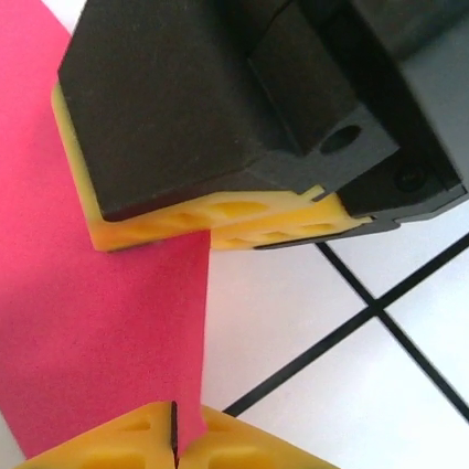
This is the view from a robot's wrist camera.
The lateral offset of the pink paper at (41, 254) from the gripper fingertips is 4.8 centimetres left.
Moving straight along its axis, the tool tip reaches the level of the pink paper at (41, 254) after 7.2 centimetres.
